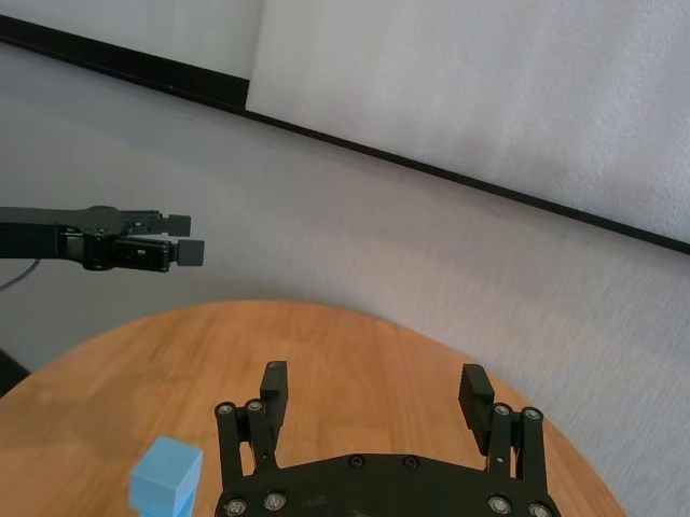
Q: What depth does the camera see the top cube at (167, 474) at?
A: 23.8 centimeters.
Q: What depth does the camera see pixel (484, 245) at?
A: 57.9 centimeters.
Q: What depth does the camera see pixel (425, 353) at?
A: 60.8 centimeters.
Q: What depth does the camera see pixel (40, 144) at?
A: 100.1 centimeters.
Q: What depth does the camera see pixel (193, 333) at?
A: 53.1 centimeters.
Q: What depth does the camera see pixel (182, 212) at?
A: 83.6 centimeters.
